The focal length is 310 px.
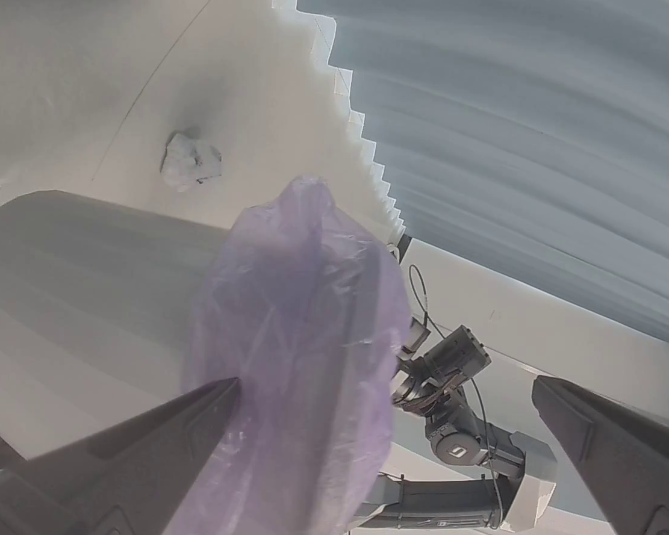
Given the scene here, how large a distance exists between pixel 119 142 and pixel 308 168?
598 mm

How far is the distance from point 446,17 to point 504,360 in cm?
241.5

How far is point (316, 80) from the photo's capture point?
2.538ft

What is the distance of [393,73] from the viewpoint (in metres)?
0.653

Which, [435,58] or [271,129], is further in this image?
[271,129]

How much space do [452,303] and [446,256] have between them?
382mm

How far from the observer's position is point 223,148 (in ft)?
2.117

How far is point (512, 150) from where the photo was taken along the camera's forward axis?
75.3 cm

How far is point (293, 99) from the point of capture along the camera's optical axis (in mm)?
744

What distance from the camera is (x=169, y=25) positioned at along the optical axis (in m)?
0.399

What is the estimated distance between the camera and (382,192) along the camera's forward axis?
5.341 ft

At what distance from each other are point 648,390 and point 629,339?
1.673ft

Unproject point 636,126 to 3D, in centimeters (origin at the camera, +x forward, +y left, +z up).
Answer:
(41.5, -61.9, 28.0)

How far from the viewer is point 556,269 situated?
149.2cm

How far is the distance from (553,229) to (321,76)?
1.061 m

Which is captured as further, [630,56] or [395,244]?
[395,244]

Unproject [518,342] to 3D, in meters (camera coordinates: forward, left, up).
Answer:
(2.154, -1.414, -0.623)

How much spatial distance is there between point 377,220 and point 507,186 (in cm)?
89.7

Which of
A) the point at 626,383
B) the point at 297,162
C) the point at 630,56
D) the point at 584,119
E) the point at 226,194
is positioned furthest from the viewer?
the point at 626,383

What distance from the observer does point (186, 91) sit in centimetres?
49.9

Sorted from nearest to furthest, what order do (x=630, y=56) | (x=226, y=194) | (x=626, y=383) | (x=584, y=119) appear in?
(x=630, y=56) < (x=584, y=119) < (x=226, y=194) < (x=626, y=383)

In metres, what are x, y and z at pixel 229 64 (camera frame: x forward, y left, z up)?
(0.540, 0.224, 0.399)

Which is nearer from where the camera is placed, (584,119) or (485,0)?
(485,0)
